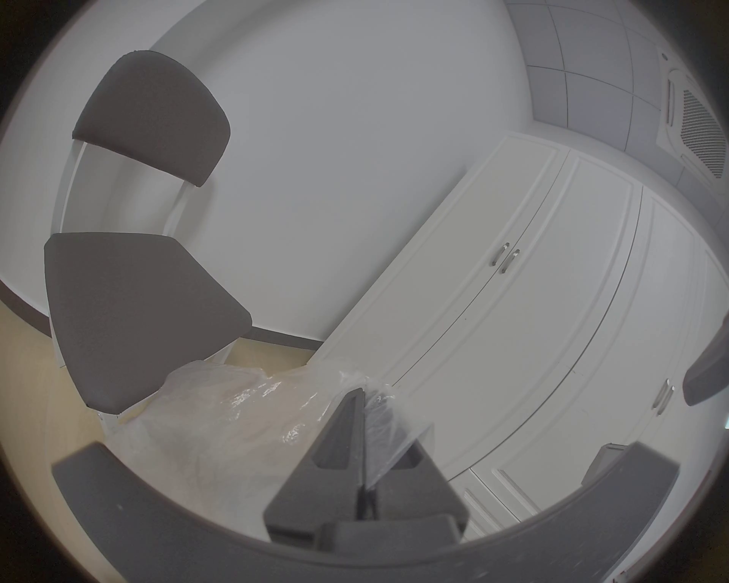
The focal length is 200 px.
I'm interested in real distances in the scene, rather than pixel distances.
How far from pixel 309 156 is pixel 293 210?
0.217 meters

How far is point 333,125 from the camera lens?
581 mm

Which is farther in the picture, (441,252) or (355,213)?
(355,213)

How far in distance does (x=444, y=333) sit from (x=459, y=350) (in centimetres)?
8.2

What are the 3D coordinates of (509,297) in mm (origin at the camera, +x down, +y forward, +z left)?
(15, 567, -491)

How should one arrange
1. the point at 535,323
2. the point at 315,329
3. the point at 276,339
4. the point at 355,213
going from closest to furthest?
1. the point at 535,323
2. the point at 355,213
3. the point at 276,339
4. the point at 315,329

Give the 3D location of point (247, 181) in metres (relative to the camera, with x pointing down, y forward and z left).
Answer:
(-0.383, 0.560, 0.403)

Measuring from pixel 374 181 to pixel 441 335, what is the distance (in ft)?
2.331

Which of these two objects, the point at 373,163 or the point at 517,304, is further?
the point at 373,163

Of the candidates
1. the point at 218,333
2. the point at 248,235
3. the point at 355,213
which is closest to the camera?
the point at 218,333

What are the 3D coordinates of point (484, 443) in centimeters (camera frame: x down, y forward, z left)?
(47.1, 45.5, -37.6)

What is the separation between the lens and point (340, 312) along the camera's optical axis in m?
1.218

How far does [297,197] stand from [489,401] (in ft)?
3.219

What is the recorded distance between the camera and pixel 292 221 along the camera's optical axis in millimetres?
740

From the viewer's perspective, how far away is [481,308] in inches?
24.16

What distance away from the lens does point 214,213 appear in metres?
0.553

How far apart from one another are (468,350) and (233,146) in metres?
1.028

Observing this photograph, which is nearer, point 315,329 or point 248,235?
point 248,235

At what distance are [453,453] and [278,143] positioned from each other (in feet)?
3.918

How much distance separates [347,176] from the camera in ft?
2.426

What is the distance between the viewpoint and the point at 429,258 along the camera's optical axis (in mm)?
795

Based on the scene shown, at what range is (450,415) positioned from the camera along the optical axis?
552mm

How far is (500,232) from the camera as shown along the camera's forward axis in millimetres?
643
